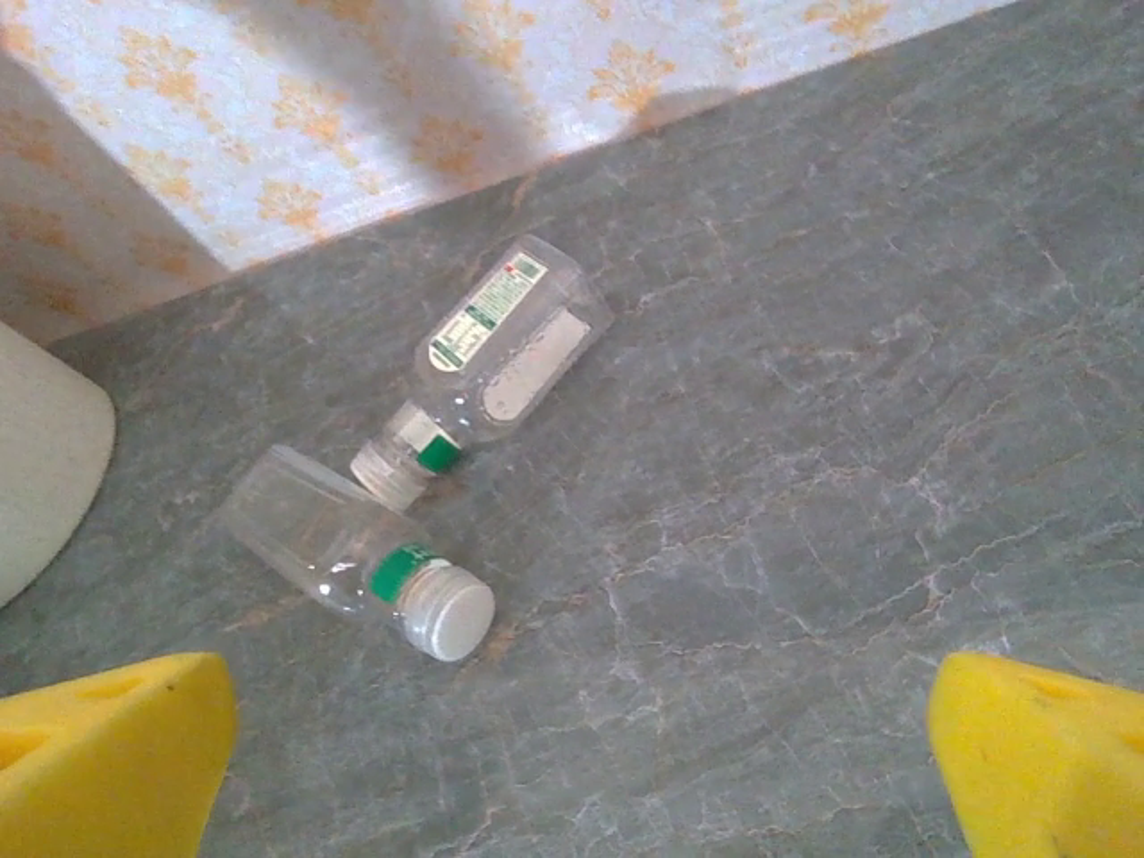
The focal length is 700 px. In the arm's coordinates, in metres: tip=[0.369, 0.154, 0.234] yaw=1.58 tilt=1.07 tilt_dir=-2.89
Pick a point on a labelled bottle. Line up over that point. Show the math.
Labelled bottle: pixel (529, 317)
Spot straight below the gripper: (809, 798)
Gap right in the picture ≈ -0.095 m
Gap up in the picture ≈ 0.221 m
Picture right, in the arm's axes = (cos(yaw), sin(yaw)) = (cos(1.58), sin(1.58)) = (-0.009, 1.000)
Picture up, in the arm's axes = (-sin(yaw), cos(yaw)) = (-1.000, -0.009)
Move = gap right · picture right + gap up · picture up = -0.095 · (-0.009, 1.000) + 0.221 · (-1.000, -0.009) = (-0.220, -0.097) m
Target = tip + move = (0.369, 0.154) + (-0.220, -0.097) = (0.149, 0.057) m
Distance to move = √((-0.220)² + (-0.097)²) = 0.240 m
Lined up to begin with (within 0.02 m)? 0.240 ≥ 0.02, so no
